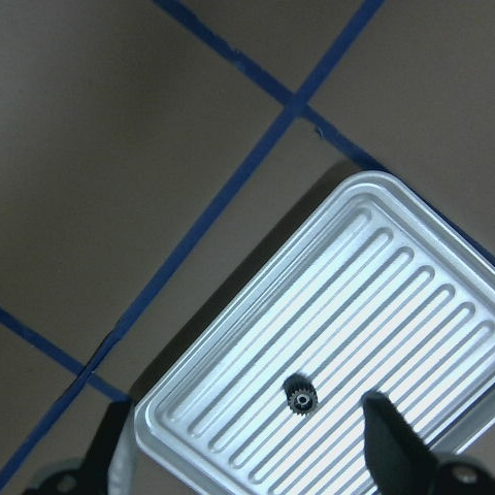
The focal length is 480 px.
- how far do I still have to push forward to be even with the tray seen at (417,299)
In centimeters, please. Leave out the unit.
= 17
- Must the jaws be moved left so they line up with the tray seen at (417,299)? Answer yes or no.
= No.
